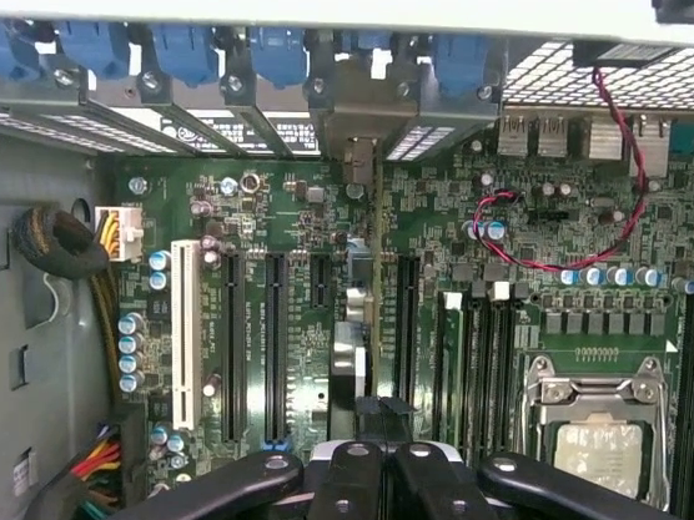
Check: the point at (576, 293) nearer than 110 millimeters to camera?
(1) Yes
(2) No
=> 2
Camera distance of the point at (353, 314)?
(1) 174 millimeters
(2) 262 millimeters
(3) 76 millimeters
(4) 115 millimeters
=> 1
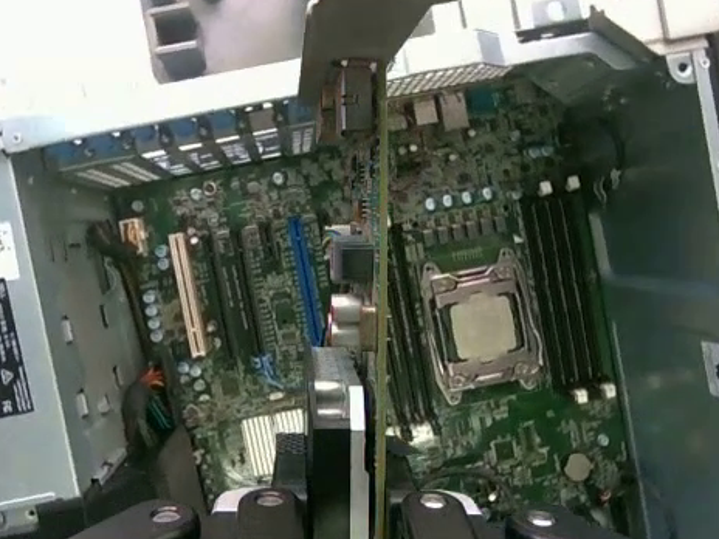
Check: the point at (17, 482) nearer than 100 millimeters to camera?
(1) Yes
(2) No
=> 2
Camera distance of the point at (189, 316)?
(1) 727 millimeters
(2) 409 millimeters
=> 2
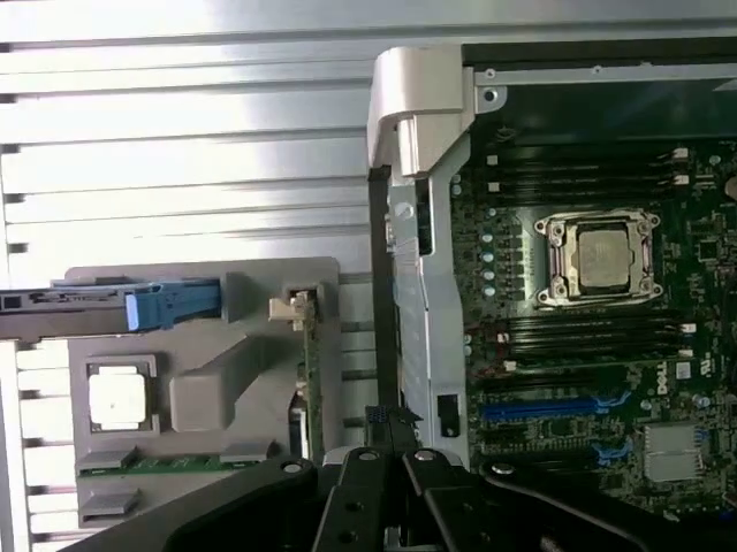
Check: the point at (137, 296) nearer than 90 millimeters to camera?
(1) No
(2) Yes
=> 1
Camera distance of the point at (640, 223)?
(1) 1429 millimeters
(2) 713 millimeters
(3) 356 millimeters
=> 3
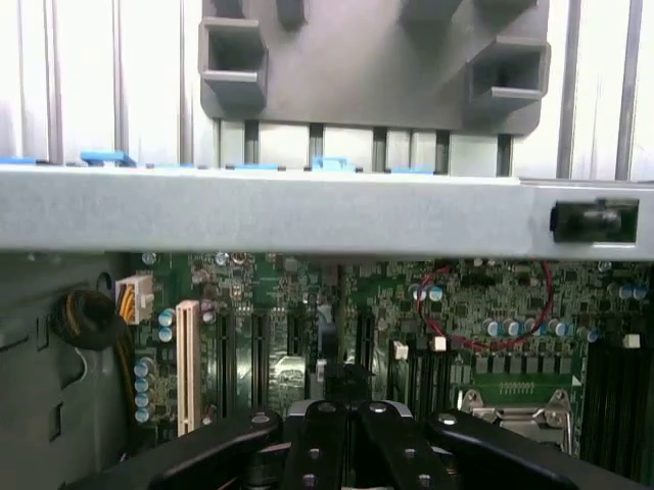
Check: the point at (181, 81) nearer than 400 millimeters to camera?
(1) Yes
(2) No
=> 1
Camera distance of the point at (67, 48)?
(1) 135 millimeters
(2) 236 millimeters
=> 2
